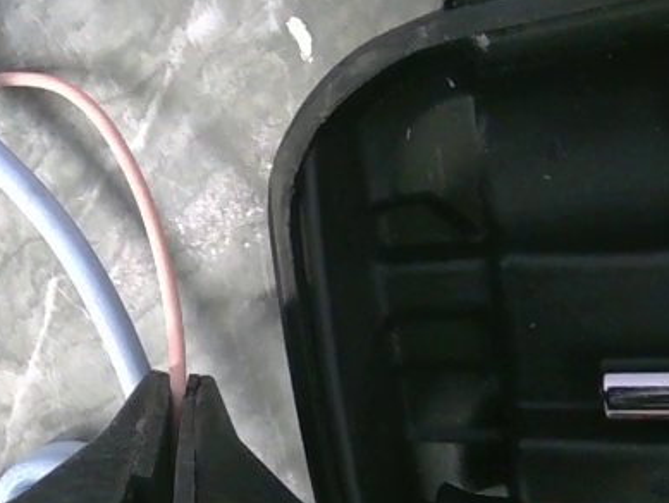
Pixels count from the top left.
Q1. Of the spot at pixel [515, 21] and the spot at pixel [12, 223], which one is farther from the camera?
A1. The spot at pixel [12, 223]

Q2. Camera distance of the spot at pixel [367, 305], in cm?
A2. Around 13.8 cm

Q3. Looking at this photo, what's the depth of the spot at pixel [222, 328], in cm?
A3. Around 16.6 cm

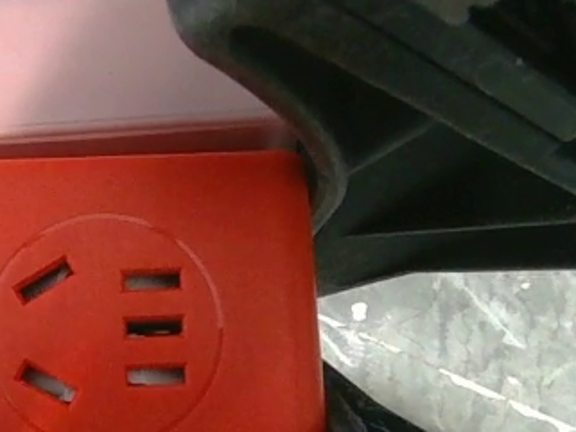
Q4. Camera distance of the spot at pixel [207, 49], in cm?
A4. Around 7.3 cm

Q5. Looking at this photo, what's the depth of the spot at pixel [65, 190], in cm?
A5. Around 10.1 cm

